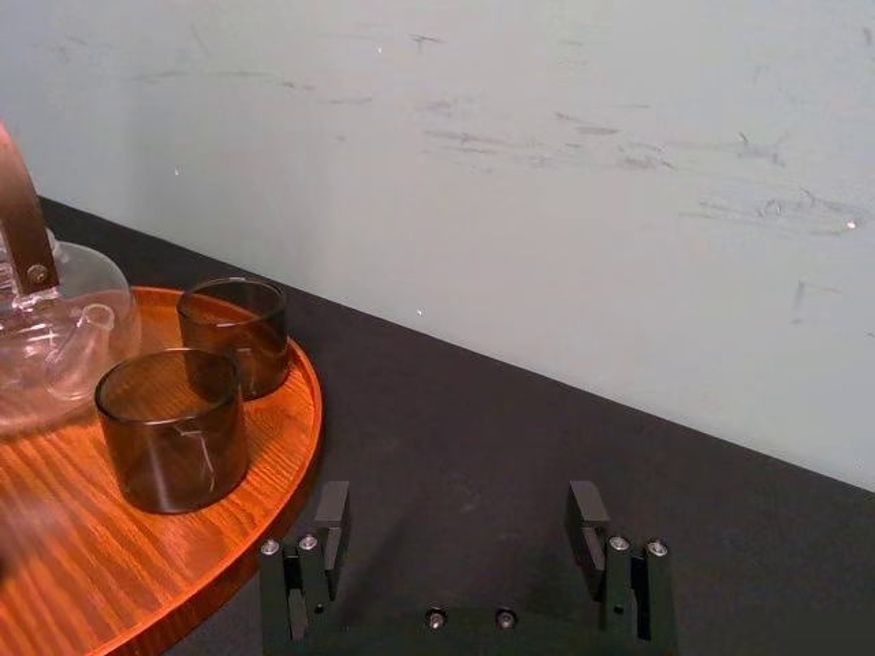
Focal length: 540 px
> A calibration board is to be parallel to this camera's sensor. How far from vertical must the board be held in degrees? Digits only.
28
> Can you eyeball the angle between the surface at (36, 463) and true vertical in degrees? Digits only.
89
